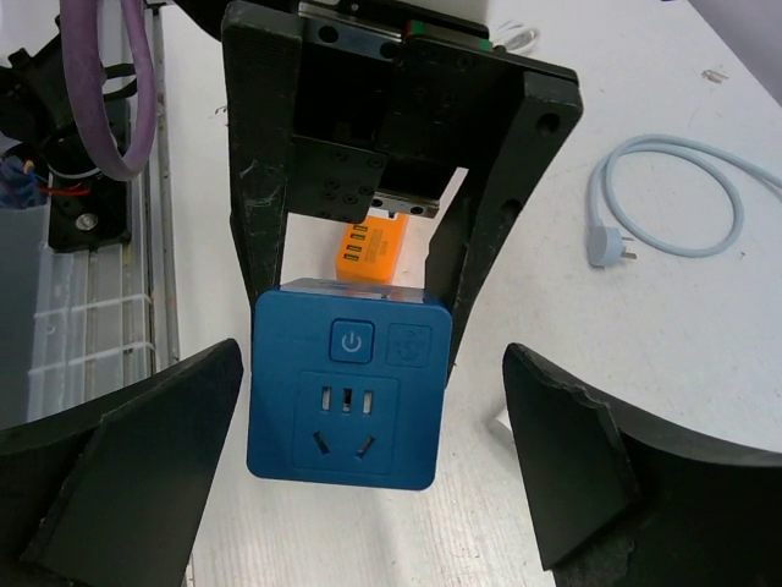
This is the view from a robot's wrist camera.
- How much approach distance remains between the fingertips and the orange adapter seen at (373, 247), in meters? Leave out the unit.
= 0.215
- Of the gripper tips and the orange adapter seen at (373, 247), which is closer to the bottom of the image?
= the gripper tips
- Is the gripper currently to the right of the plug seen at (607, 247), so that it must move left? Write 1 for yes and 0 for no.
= 0
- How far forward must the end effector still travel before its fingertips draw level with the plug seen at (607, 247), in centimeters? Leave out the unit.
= 22.3
